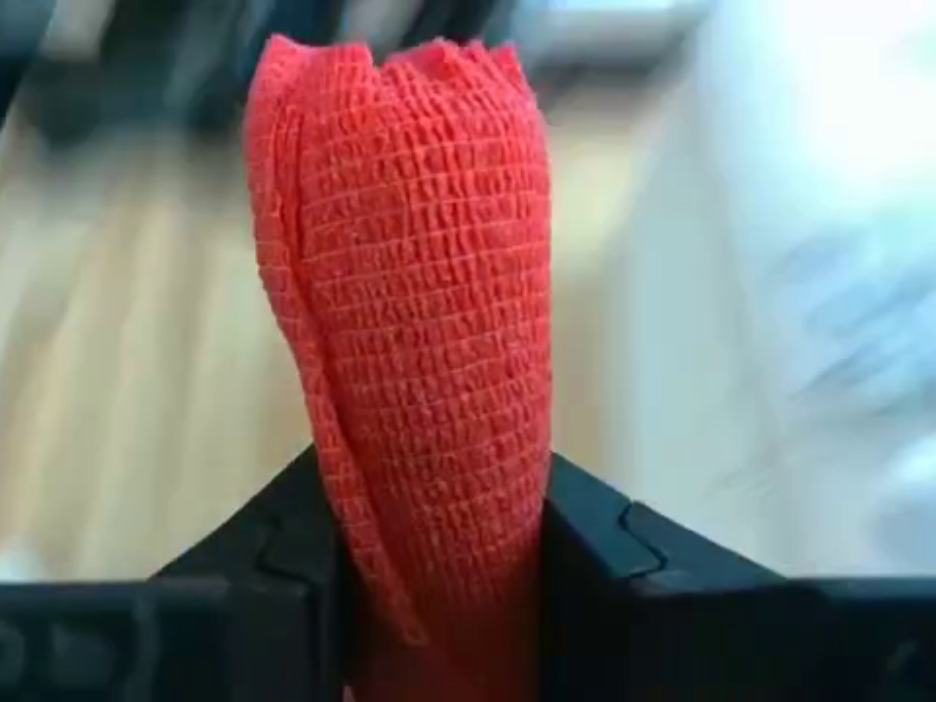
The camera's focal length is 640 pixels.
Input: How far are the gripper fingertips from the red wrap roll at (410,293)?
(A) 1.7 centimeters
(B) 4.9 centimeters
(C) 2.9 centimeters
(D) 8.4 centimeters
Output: B
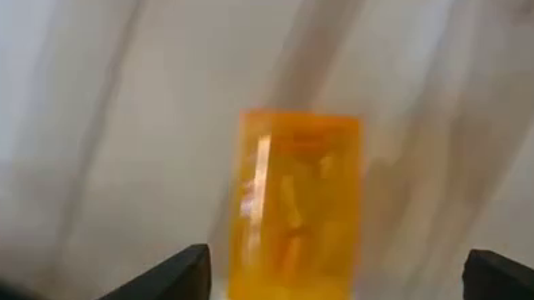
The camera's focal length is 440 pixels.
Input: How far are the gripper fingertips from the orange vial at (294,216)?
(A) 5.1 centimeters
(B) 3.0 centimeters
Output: B
